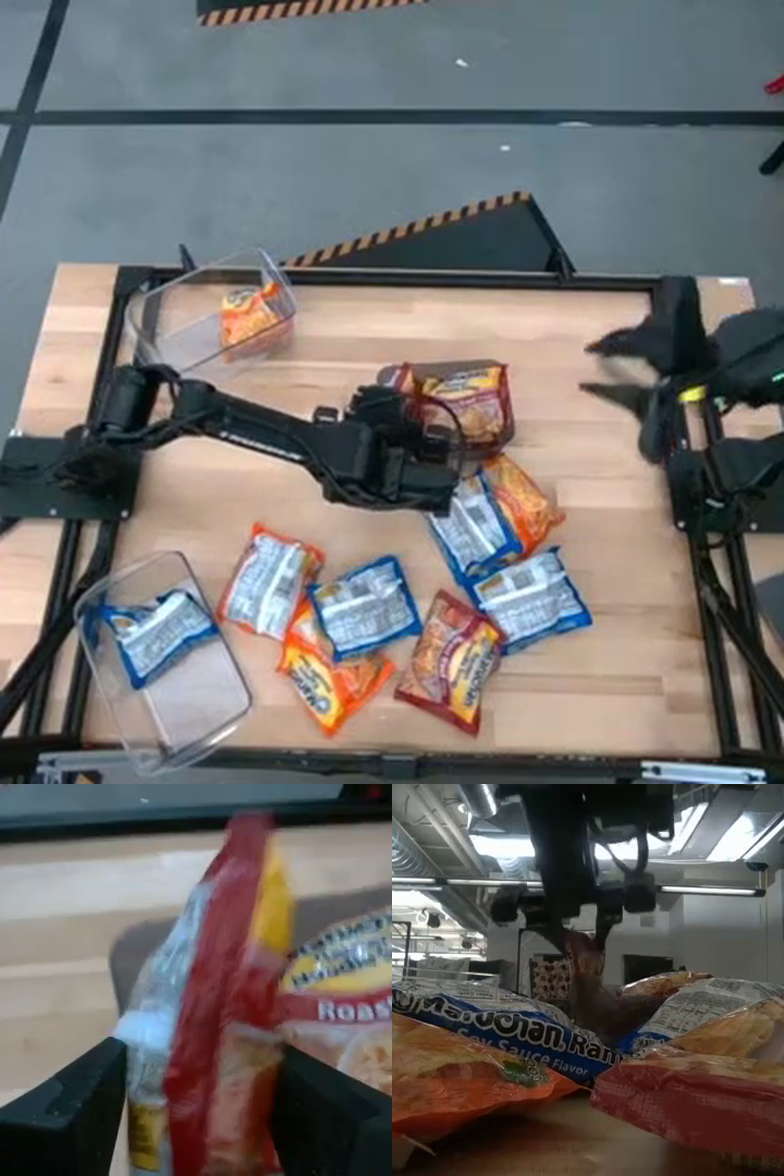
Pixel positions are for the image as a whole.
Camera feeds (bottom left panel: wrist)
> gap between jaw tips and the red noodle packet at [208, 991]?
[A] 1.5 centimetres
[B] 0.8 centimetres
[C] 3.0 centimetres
[C]
